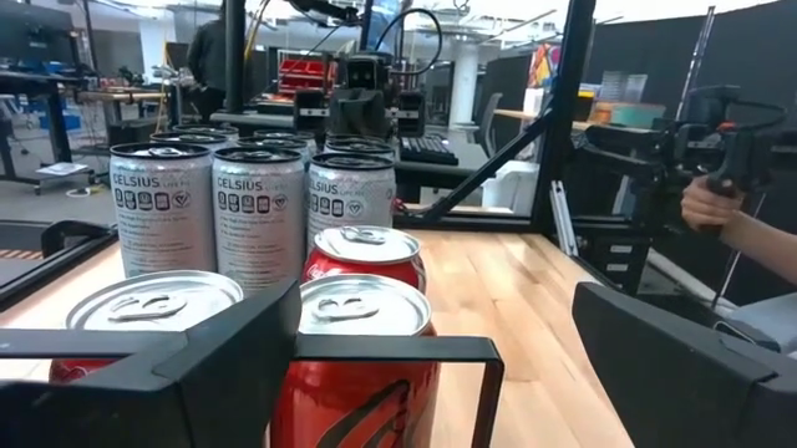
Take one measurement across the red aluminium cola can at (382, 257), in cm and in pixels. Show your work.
True span ≈ 5.7 cm
Edges: (311, 251), (421, 261)
Span in the image = √((421 - 311)² + (261 - 251)²) = 110 px
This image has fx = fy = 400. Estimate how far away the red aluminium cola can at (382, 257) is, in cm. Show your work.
Distance from the camera = focal length · true span / span in the image = 400 · 5.7 / 110 = 20.7 cm
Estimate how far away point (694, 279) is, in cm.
277.0
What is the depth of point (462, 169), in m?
1.102
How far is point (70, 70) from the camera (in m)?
3.475
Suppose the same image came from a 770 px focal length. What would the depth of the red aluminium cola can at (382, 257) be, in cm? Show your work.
Distance from the camera = focal length · true span / span in the image = 770 · 5.7 / 110 = 39.9 cm
